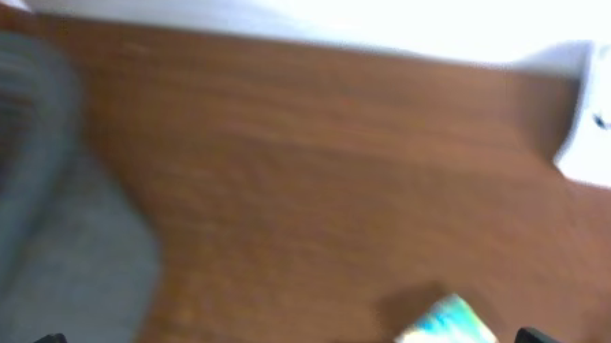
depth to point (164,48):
628 mm
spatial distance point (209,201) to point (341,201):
154 mm
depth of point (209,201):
523 mm
